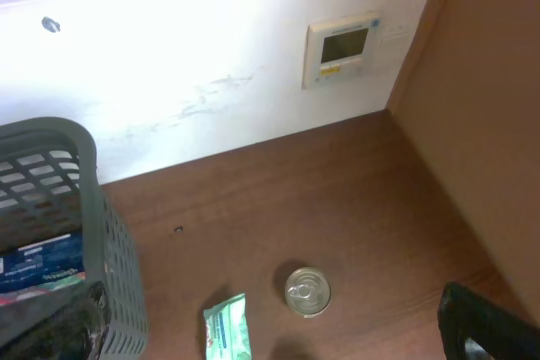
- If I want the fingers aimed exactly at the pale green wipes pack, how do I shift them without going forward (centimetres)? Positive means right and up.
= -7.6, -33.2
- What's the approach distance from the fingertips to the pale green wipes pack (centimetres)?
= 27.7
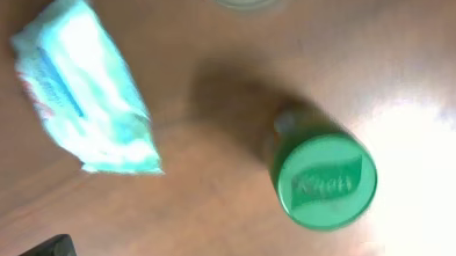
- If I want the fingers aimed exactly at the pale green wipes pack, how do I shift them without going forward (centimetres)? Use signs: + is right and up.
= -12.8, 0.1
- What's the approach distance from the fingertips to the can at 321,163 (centimetres)?
= 12.8
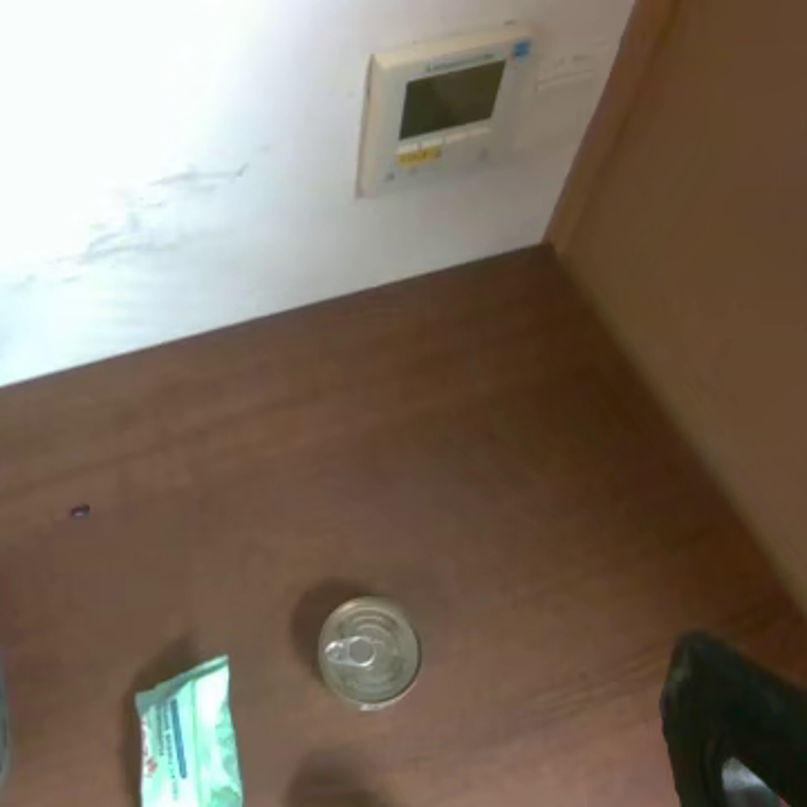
- If I want the fingers aimed exactly at the pale green wipes pack, how do I shift them without going forward (centimetres)? Use signs: + is right and up.
= -7.6, -33.1
- What's the approach distance from the fingertips to the pale green wipes pack (centimetres)?
= 27.8
